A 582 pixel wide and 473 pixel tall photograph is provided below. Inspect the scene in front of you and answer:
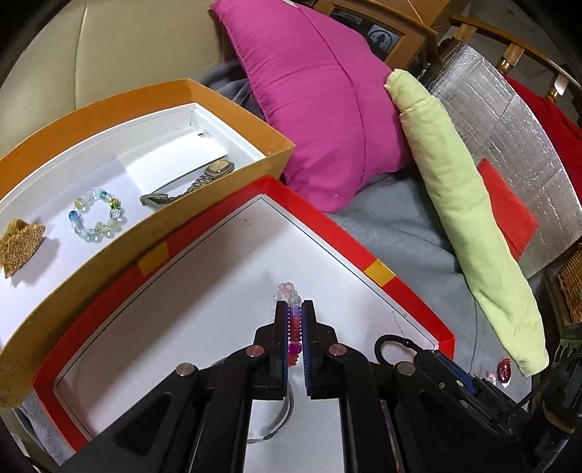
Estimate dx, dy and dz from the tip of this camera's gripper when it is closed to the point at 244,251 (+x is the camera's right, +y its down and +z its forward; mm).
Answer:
(-37, -33, 46)

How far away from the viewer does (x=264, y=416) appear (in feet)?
0.373

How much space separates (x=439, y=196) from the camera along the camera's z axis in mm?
289

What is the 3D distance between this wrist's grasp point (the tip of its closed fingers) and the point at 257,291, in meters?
0.040

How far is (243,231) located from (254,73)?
0.196m

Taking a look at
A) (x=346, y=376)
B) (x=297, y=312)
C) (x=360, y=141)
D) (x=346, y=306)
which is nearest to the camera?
(x=346, y=376)

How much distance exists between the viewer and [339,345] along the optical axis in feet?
0.265

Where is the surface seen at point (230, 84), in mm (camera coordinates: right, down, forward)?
(-92, -256, 268)

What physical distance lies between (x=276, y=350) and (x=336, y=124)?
23.7 centimetres

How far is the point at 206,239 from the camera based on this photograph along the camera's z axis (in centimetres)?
17.0

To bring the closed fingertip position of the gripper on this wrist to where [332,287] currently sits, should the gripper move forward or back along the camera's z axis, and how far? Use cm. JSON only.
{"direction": "forward", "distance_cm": 5.9}

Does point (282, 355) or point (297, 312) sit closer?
point (282, 355)

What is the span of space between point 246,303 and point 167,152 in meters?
0.173

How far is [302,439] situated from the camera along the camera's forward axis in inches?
4.35

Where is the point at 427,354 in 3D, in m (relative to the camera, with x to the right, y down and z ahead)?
(0.104, 0.079, 0.133)

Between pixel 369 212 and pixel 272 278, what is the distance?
6.98 inches

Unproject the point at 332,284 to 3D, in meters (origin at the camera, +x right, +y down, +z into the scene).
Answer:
(0.037, 0.030, 0.192)

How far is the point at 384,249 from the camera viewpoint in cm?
25.6

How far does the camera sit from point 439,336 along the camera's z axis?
0.189m

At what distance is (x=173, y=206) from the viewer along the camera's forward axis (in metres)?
0.117

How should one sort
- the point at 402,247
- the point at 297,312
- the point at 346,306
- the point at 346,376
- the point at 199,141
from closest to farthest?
the point at 346,376
the point at 297,312
the point at 346,306
the point at 199,141
the point at 402,247

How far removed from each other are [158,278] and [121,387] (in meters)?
0.084

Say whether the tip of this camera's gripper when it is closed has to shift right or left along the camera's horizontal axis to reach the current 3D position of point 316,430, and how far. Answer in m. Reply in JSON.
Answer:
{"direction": "right", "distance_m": 0.018}

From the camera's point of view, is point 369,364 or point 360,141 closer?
point 369,364

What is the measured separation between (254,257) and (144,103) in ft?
0.757

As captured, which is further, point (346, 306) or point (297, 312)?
point (346, 306)

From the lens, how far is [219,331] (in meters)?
0.137
